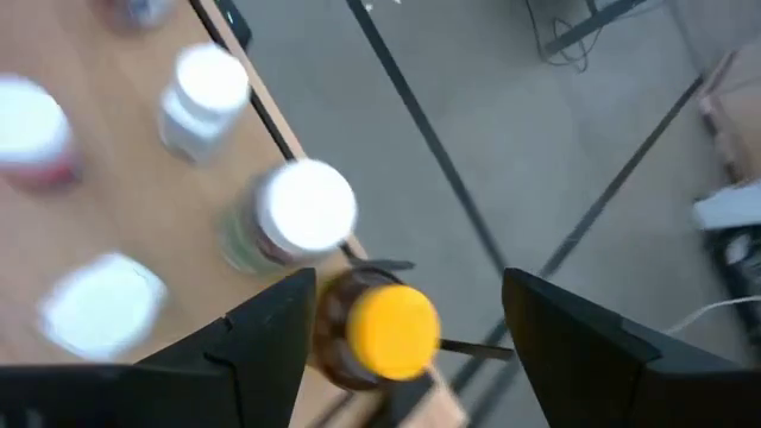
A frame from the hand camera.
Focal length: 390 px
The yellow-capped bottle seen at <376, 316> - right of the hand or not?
No.
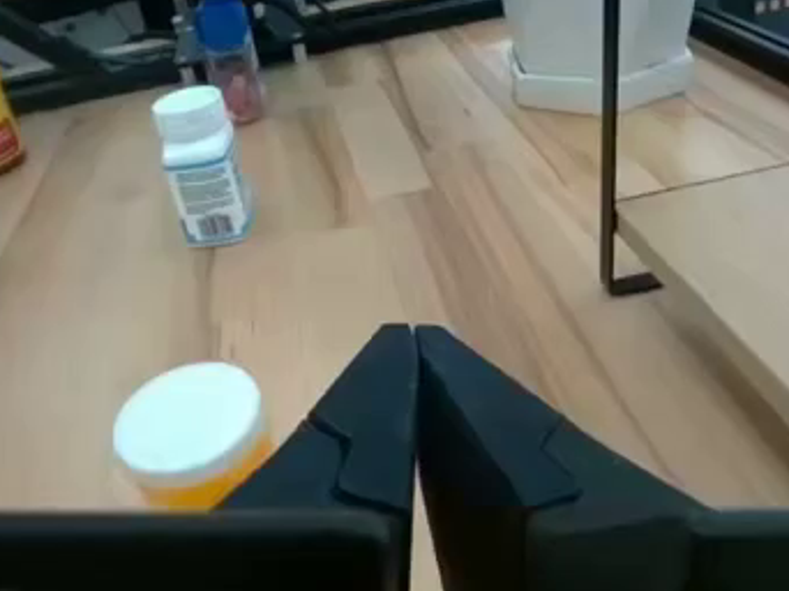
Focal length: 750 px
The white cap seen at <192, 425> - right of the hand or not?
No.
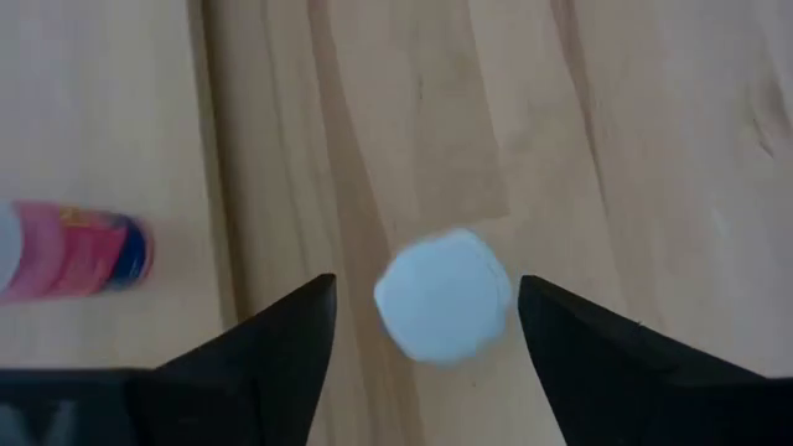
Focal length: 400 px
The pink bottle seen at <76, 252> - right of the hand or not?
No.
